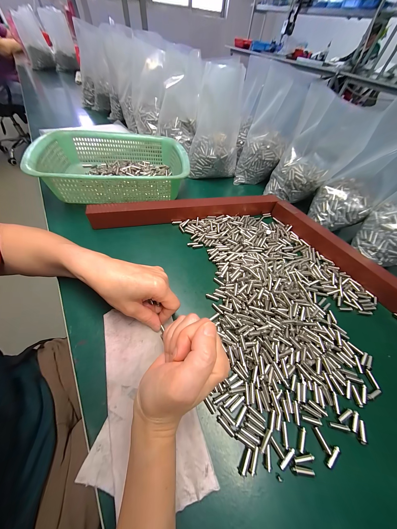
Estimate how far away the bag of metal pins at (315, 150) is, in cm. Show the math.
Endpoints: (339, 97), (290, 203)
True size ≈ 25.8 cm
Size in the image = √((339 - 290)² + (203 - 97)²) = 117 px
Focal length ≈ 170 px
Depth = focal length · true size / size in the image = 170 · 25.8 / 117 = 37.5 cm
